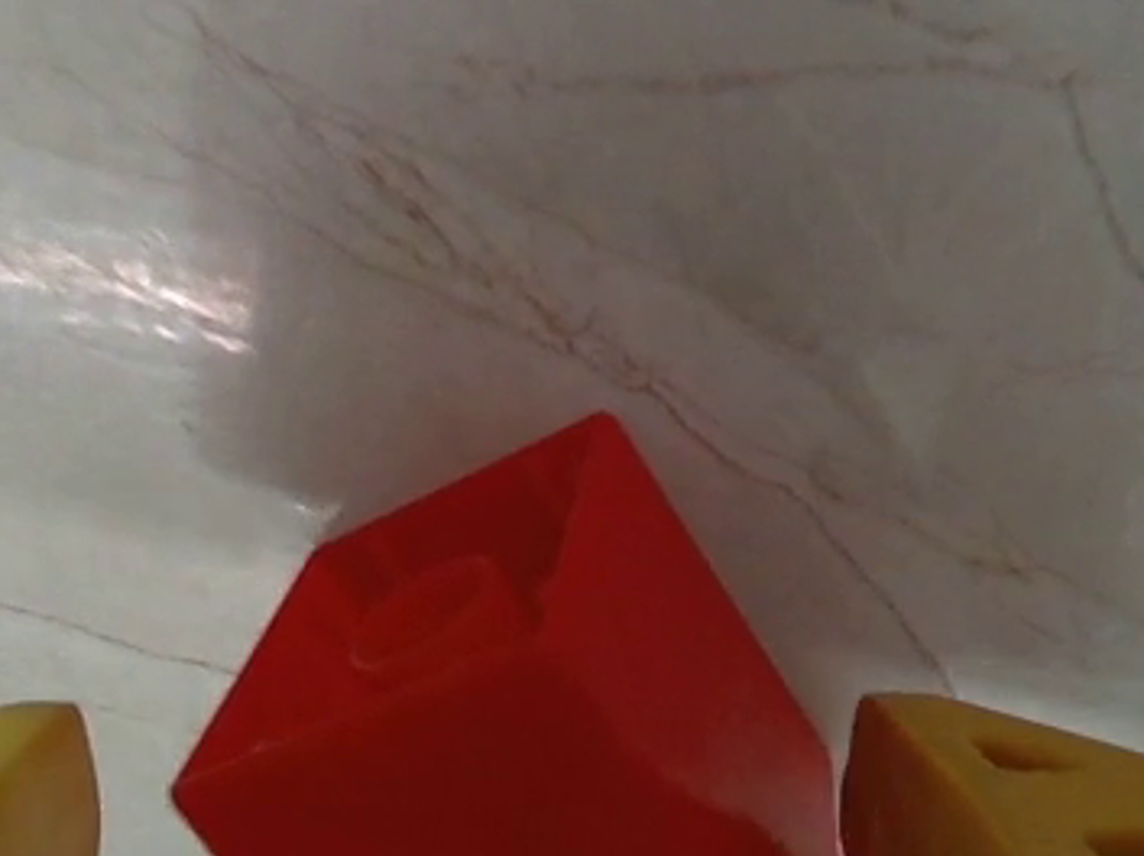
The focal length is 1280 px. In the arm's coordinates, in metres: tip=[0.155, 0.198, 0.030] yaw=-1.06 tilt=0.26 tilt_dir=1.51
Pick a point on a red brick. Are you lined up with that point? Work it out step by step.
Red brick: pixel (507, 773)
Spot straight below the gripper: (465, 770)
Gap right in the picture ≈ 0.005 m
Gap up in the picture ≈ 0.010 m
Picture right, in the arm's axes = (cos(yaw), sin(yaw)) = (cos(-1.06), sin(-1.06)) = (0.489, -0.872)
Picture up, in the arm's axes = (-sin(yaw), cos(yaw)) = (0.872, 0.489)
Move = gap right × picture right + gap up × picture up = 0.005 × (0.489, -0.872) + 0.010 × (0.872, 0.489) = (0.011, 0.001) m
New position = tip + move = (0.155, 0.198) + (0.011, 0.001) = (0.166, 0.199) m
Length of the move = √(0.011² + 0.001²) = 0.011 m
Lined up (within 0.02 m)? 0.011 < 0.02, so yes
